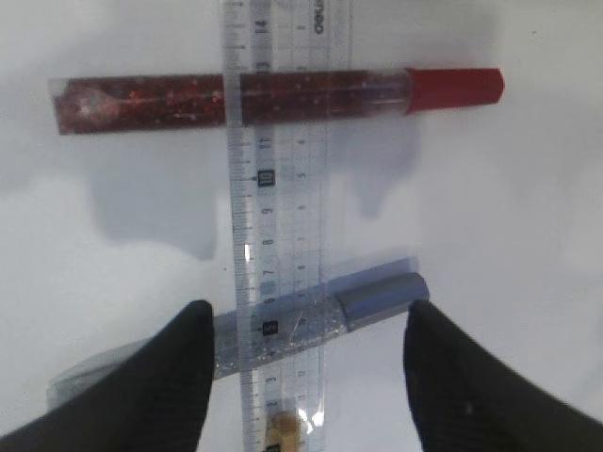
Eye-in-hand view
jaw tips to the red glitter glue tube forward along the gripper's pointing direction: 0.7 inches
offset from gripper axis to the red glitter glue tube: 2.1 inches to the left / 2.2 inches up
